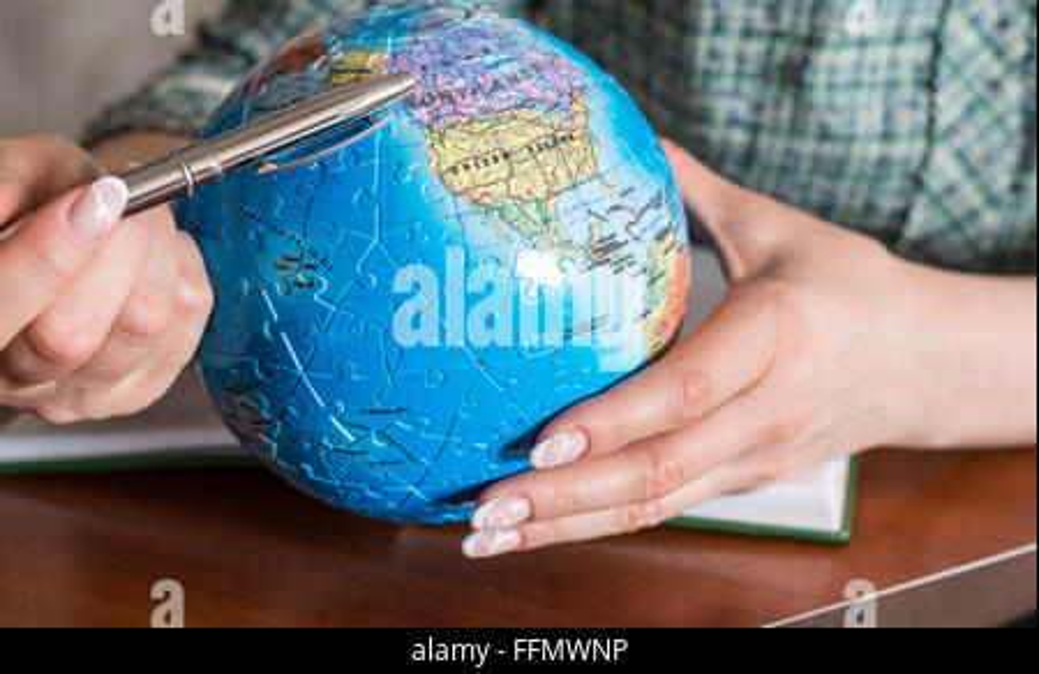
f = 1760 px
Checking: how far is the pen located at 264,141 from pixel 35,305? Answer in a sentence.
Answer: A straight line from the pen located at 264,141 to pixel 35,305 would be 7.7 centimetres long.
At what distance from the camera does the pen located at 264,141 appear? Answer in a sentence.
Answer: The pen located at 264,141 appears at a camera distance of 47.5 centimetres.
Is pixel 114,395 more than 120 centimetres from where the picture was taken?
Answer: nope
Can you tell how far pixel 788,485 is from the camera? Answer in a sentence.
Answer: The distance from the camera to pixel 788,485 is 61.4 centimetres.
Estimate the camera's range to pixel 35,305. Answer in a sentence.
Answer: Pixel 35,305 is at a depth of 44.2 centimetres.
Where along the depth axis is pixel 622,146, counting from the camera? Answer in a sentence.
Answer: The camera is separated from pixel 622,146 by 51.4 centimetres.
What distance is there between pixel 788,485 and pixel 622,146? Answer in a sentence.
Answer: Measured point to point, pixel 788,485 and pixel 622,146 are 16.0 centimetres apart.
